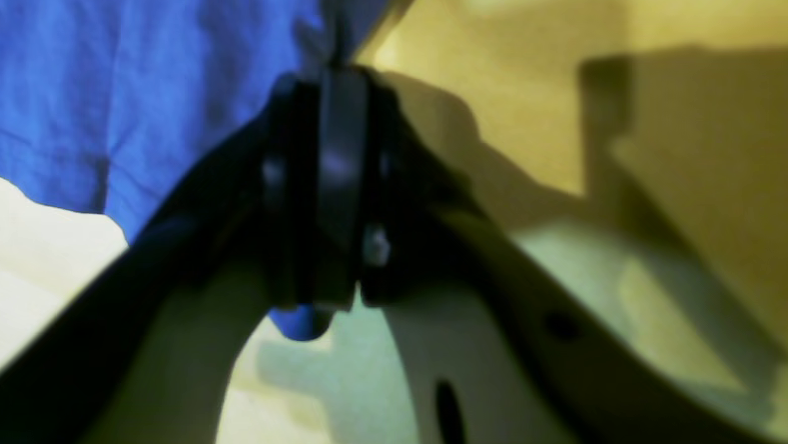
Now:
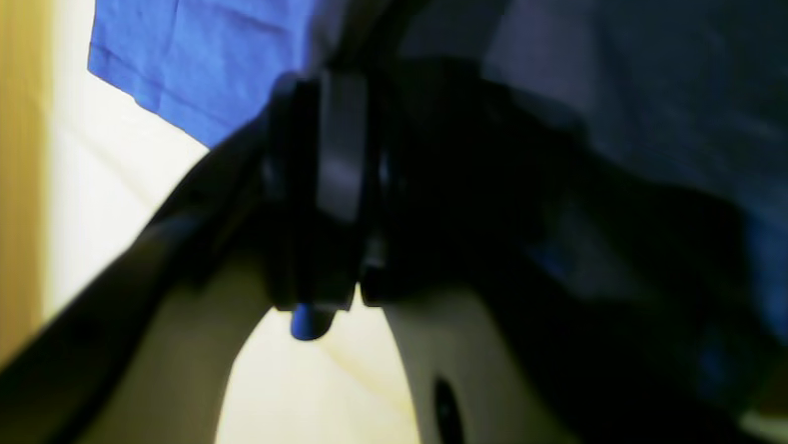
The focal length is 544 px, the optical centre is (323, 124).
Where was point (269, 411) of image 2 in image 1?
out of view
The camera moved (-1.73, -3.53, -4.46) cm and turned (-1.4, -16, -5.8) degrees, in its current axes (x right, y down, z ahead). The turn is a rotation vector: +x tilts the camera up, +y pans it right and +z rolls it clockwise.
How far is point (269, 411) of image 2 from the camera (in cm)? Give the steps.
Same point in image 1: out of view, so can't triangulate
Estimated depth ≈ 23.5 cm
